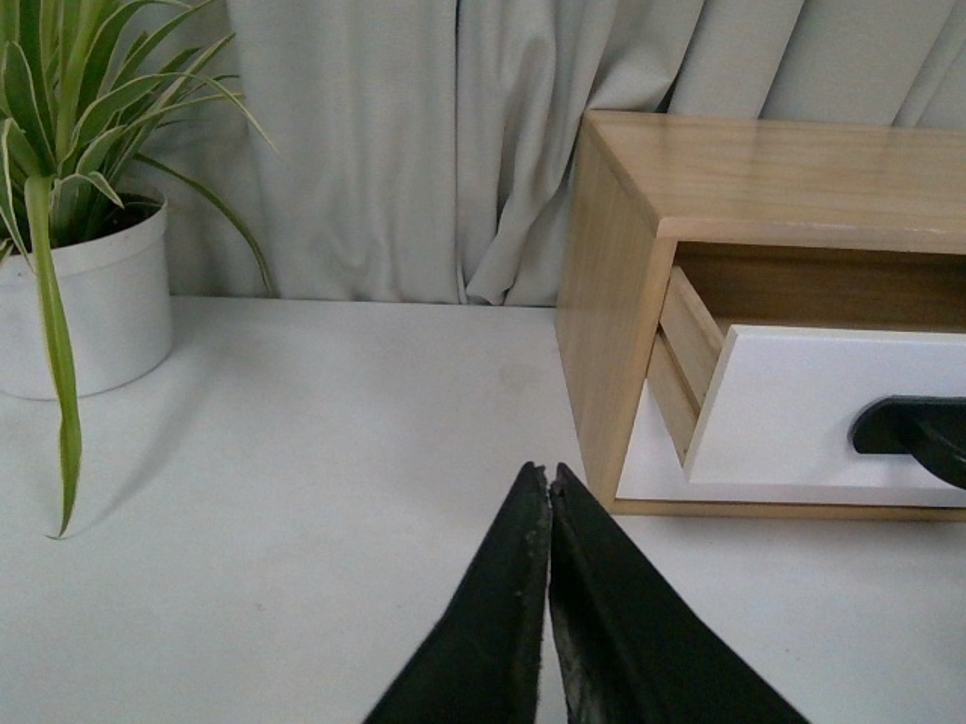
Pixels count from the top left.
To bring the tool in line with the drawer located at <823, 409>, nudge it right.
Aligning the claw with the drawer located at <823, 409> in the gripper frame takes 131 mm to the right and 67 mm down.
